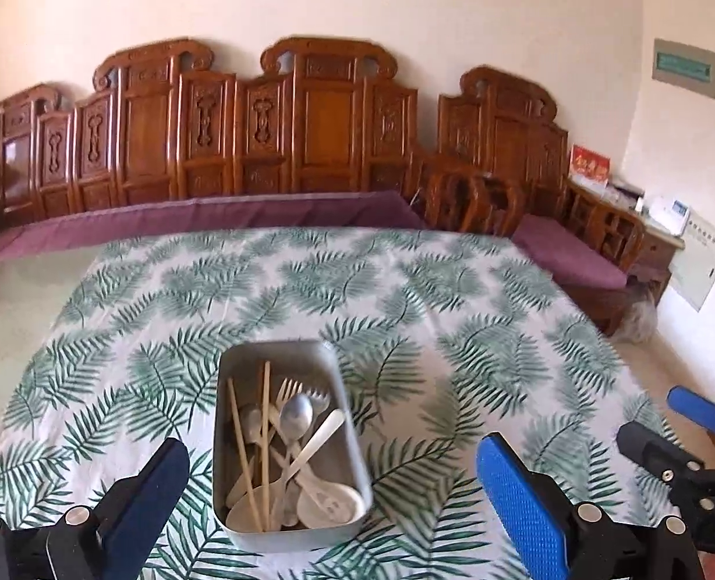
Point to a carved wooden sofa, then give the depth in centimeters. [247, 135], 123.3 centimeters
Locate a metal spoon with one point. [297, 415]
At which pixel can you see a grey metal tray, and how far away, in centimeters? [241, 367], 37.0 centimeters
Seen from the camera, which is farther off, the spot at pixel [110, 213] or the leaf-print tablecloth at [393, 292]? the spot at pixel [110, 213]
